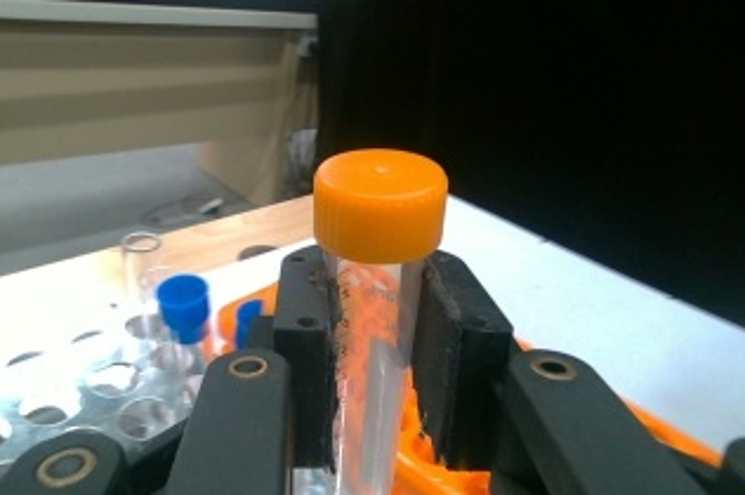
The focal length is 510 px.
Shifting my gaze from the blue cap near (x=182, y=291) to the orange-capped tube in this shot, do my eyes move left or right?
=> Right
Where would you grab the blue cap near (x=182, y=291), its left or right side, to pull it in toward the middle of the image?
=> Right
